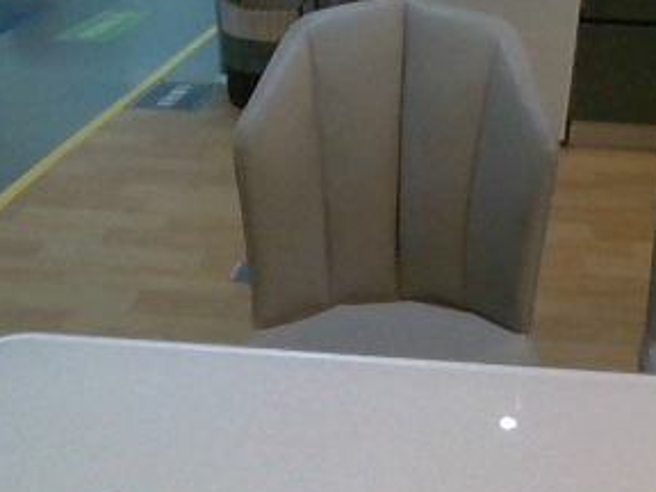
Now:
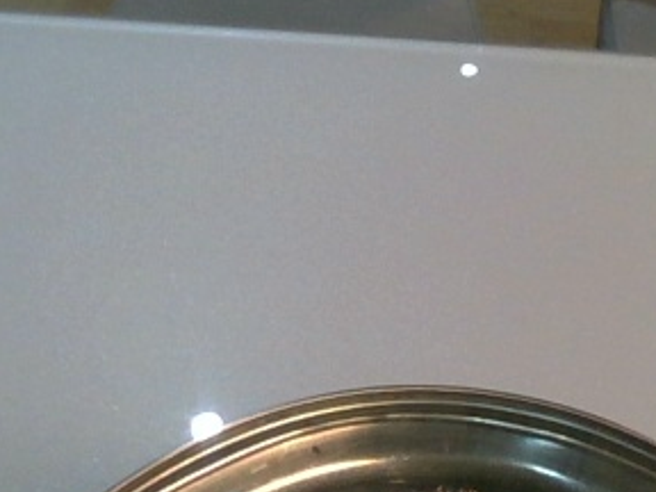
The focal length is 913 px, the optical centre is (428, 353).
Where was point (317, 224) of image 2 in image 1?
[452, 490]
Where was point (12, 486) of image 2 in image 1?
out of view
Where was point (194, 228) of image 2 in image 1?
[361, 491]
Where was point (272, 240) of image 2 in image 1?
out of view
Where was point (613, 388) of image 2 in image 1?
out of view
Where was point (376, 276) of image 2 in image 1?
out of view
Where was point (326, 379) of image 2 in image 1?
out of view
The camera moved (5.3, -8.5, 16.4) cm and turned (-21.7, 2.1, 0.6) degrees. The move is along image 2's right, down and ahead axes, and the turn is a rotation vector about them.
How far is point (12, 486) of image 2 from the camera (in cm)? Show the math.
Same point in image 1: out of view, so can't triangulate
Estimated depth: about 40.0 cm
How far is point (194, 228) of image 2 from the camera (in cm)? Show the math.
Same point in image 1: (361, 491)
Lens distortion: small
Without the rotation = (361, 491) rotated by (21.7, -2.1, -0.6) degrees = (325, 141)
Shift in x = 325 - 194 = 131 px
Pixels from centre = 325 - 428 = -103 px
Depth = (focal length * move right - pixels from centre * move ahead) / shift = (913 * 5.3 - (-103) * 16.4) / 131 = (4838.9 - (-1689.2)) / 131 = 6528.1 / 131 = 49.8 cm
